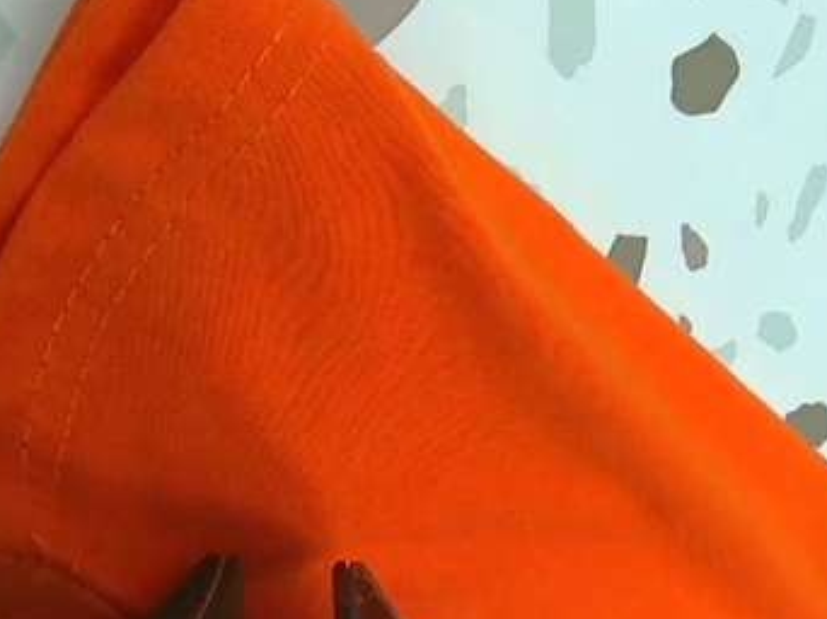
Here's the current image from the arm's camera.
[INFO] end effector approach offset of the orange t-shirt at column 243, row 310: 0.03 m
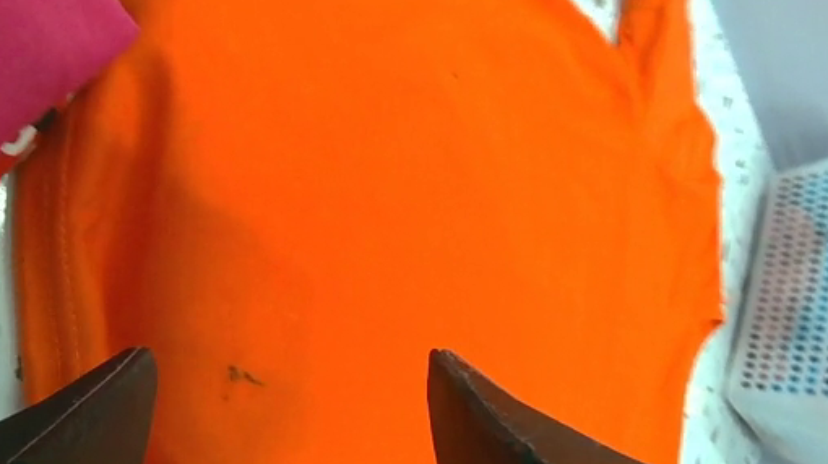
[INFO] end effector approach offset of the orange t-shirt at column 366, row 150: 0.14 m
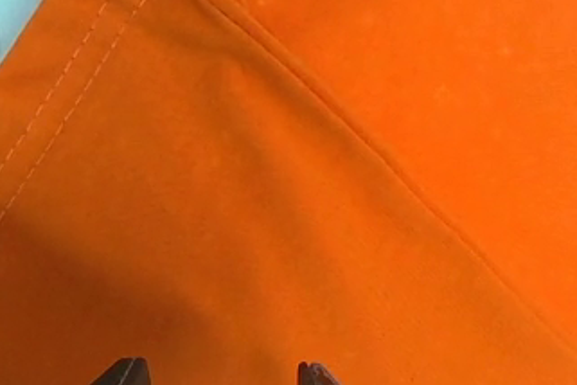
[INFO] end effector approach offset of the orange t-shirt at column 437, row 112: 0.08 m
